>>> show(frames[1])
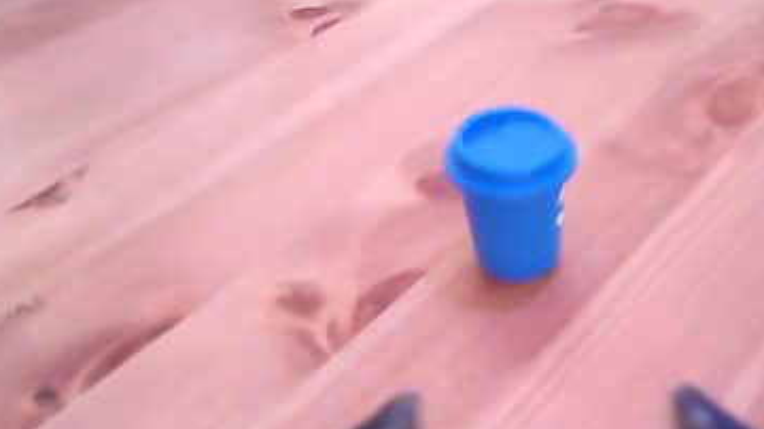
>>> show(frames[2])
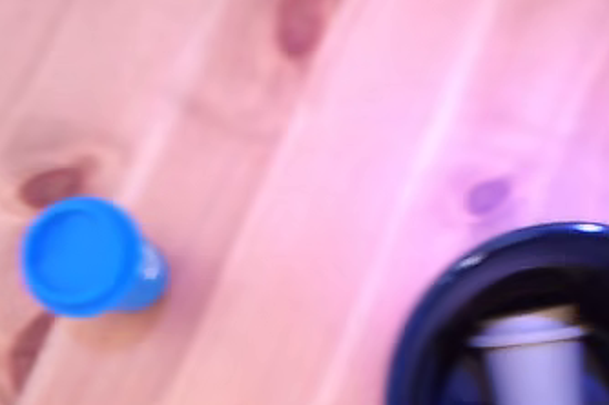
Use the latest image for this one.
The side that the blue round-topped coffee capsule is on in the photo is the left.
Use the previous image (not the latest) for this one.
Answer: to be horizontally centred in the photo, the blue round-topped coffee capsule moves left.
